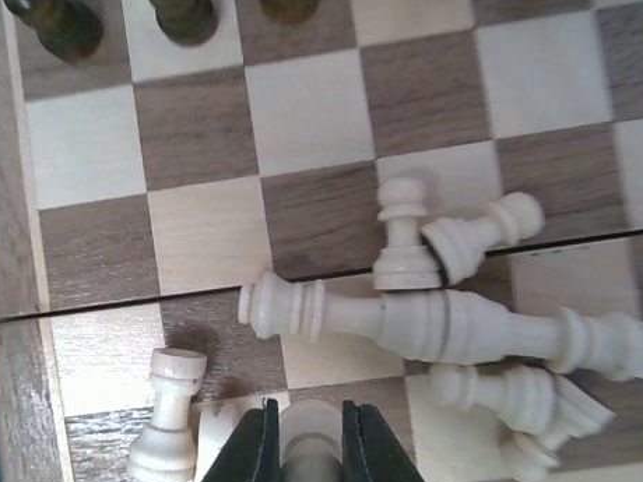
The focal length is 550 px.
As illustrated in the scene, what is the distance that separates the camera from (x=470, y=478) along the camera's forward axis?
0.14m

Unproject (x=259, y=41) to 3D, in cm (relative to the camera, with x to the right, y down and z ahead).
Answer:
(-1.7, -5.3, 14.5)

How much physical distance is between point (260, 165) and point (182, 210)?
24 millimetres

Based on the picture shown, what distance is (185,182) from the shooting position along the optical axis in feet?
0.47

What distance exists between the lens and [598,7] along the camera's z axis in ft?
0.47

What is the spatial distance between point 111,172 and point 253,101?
4.3 centimetres

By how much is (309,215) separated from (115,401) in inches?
2.84

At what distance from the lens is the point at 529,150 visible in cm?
14.3

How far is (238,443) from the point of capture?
2.94 inches

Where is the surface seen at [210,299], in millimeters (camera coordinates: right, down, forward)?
(-29, 16, 143)

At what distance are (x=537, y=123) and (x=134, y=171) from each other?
10.6cm

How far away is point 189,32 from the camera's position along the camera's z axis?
0.457 feet

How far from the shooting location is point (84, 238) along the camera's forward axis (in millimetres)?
144

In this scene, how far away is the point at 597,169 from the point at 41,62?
0.15 m

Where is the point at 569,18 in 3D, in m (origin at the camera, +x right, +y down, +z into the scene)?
(0.064, -0.057, 0.144)

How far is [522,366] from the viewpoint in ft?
0.44

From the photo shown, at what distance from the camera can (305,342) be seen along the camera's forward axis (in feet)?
0.47

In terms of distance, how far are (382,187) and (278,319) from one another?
0.04 meters
